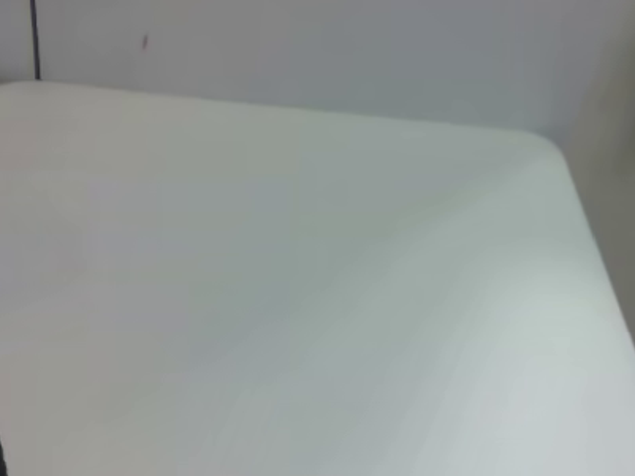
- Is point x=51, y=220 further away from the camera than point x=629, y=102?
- no
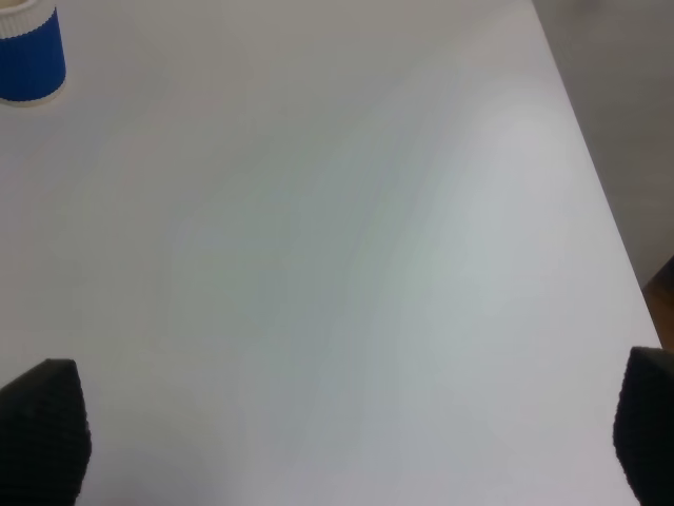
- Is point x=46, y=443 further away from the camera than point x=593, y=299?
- no
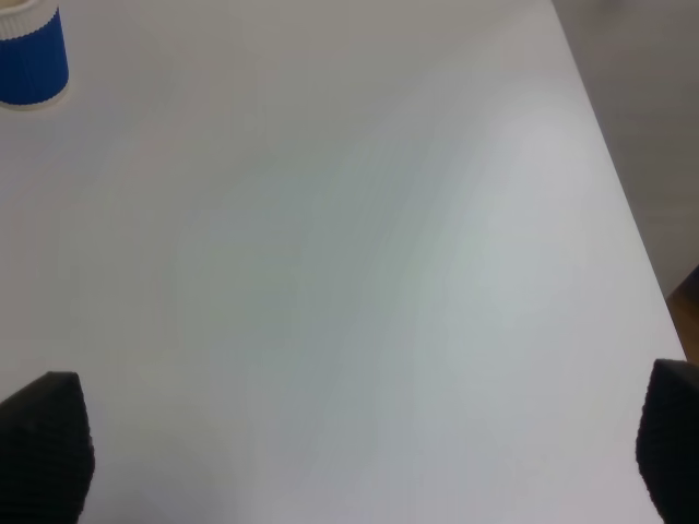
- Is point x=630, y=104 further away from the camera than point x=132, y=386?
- yes
